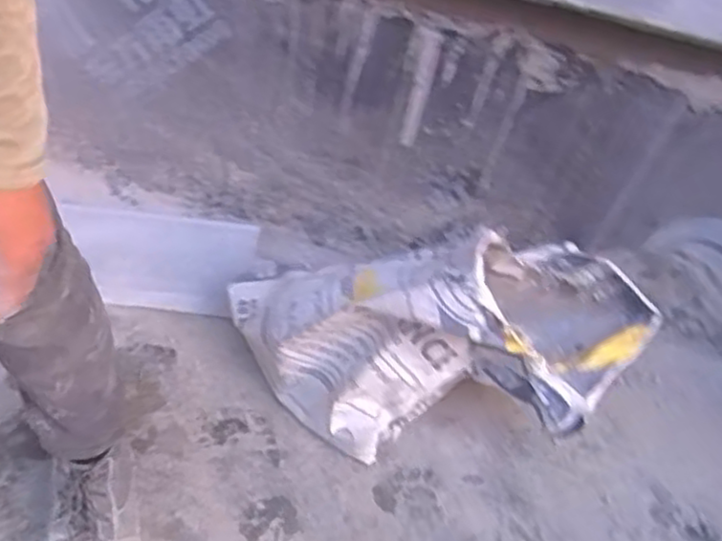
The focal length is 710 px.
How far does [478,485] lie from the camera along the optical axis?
105.5 cm

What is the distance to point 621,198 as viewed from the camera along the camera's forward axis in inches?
41.41

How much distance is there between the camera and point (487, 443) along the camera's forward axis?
3.603ft

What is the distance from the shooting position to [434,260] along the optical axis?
3.268 ft

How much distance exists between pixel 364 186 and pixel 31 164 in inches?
29.22

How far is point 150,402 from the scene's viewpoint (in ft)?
3.42

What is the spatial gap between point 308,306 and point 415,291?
0.644 feet

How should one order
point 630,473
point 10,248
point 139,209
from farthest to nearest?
point 139,209 → point 630,473 → point 10,248

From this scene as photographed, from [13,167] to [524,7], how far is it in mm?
685

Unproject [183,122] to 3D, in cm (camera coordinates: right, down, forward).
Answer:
(-28.3, -23.1, 113.9)

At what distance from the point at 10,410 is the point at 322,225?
0.58 m

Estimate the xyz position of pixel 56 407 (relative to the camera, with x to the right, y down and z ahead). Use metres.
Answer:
(-0.328, 0.148, 0.737)

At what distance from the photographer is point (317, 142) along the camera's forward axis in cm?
111.1

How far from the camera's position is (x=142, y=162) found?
3.937 feet

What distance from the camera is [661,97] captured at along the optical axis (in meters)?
0.94

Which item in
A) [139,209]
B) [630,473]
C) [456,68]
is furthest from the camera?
[139,209]

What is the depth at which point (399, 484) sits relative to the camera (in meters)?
1.03

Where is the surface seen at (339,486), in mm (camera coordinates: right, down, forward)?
(-31, 316, 1014)

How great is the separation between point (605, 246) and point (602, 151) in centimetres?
15.4

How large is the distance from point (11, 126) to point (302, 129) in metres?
0.69

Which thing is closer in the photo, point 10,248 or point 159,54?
point 10,248

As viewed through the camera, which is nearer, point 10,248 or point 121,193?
point 10,248
